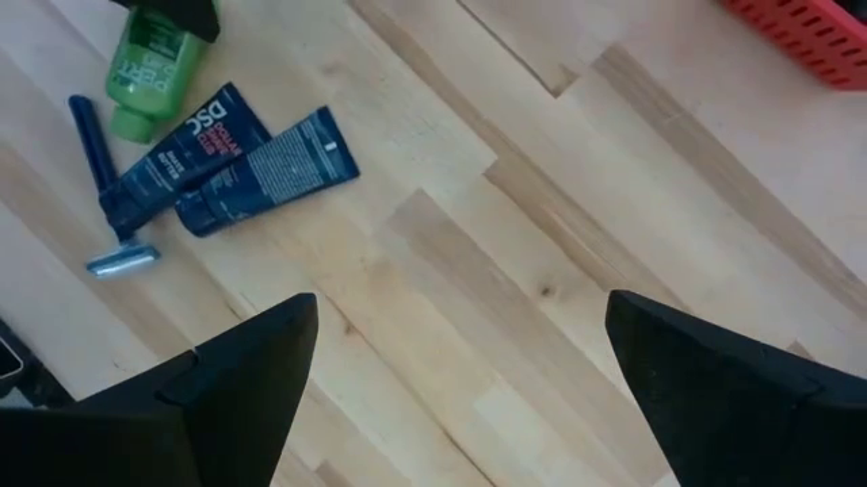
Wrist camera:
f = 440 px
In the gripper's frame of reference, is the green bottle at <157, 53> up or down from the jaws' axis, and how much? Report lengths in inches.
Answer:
up by 2.8 inches
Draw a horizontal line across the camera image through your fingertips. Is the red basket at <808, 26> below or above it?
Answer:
above
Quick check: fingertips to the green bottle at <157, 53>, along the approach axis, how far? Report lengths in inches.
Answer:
approx. 6.9 inches
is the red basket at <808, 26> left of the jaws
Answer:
no
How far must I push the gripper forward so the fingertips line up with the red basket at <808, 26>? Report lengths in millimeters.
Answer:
approx. 118 millimeters
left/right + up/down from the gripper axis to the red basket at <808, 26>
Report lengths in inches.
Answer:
right by 6.1 inches and up by 3.1 inches
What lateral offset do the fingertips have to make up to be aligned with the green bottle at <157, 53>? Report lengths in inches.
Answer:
left by 6.6 inches
